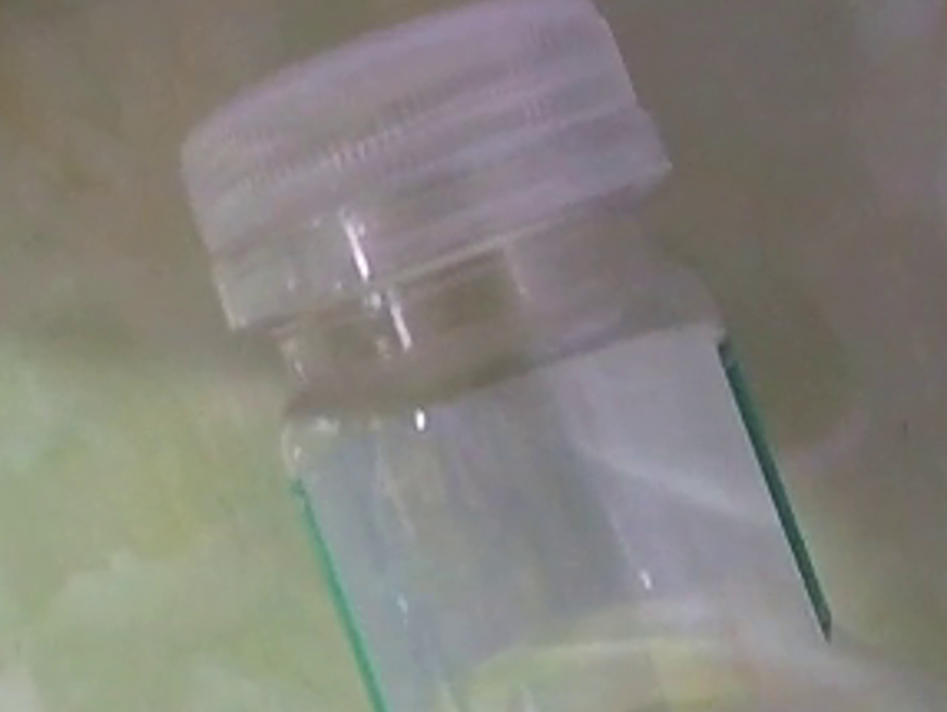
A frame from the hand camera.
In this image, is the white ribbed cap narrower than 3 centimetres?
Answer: yes
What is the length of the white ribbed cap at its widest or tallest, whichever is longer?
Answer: 4 centimetres
